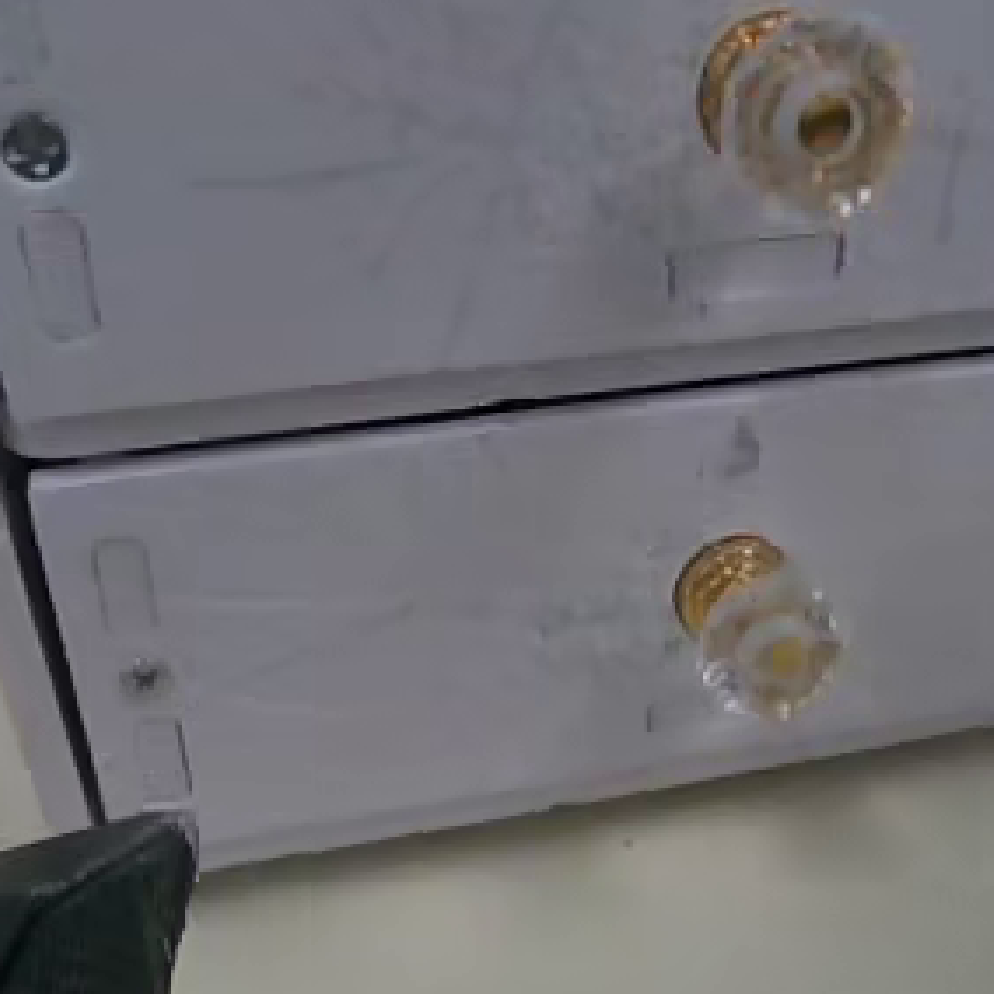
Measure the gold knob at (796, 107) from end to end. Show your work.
Real size ≈ 2.1 cm
Edge pixels: (701, 75), (904, 143)
Size in pixels = sqrt((904 - 701)^2 + (143 - 75)^2) = 214 px
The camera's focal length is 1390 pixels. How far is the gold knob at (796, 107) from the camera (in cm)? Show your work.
Depth = focal length * real size / size in pixels = 1390 * 2.1 / 214 = 13.6 cm
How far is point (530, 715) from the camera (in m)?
0.17
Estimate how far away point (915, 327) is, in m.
0.15
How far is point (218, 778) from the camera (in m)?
0.16
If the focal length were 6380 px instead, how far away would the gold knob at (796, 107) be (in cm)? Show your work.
Depth = focal length * real size / size in pixels = 6380 * 2.1 / 214 = 62.6 cm
